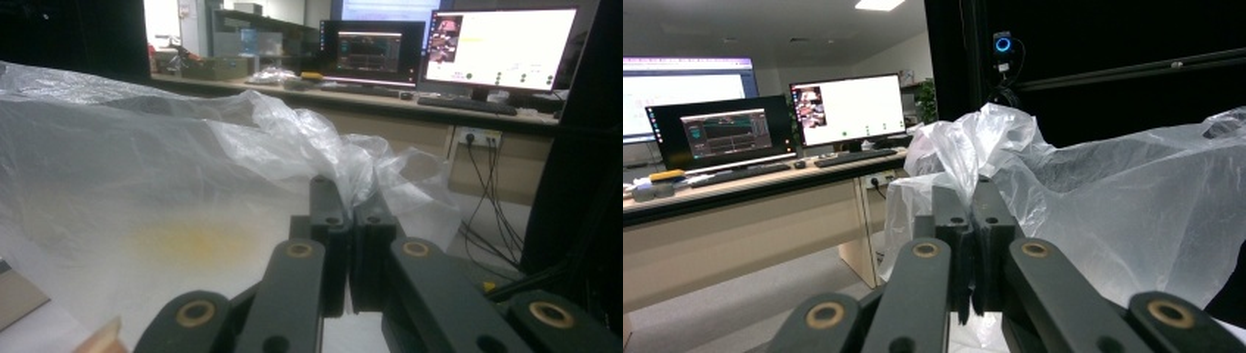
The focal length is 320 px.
Estimate depth: the spot at x=660, y=28.
That's 418 cm.
Estimate depth: the spot at x=829, y=215.
That's 165 cm.
Estimate depth: the spot at x=842, y=211.
That's 169 cm.
Estimate depth: the spot at x=873, y=108.
That's 190 cm.
Estimate depth: the spot at x=735, y=318.
That's 175 cm.
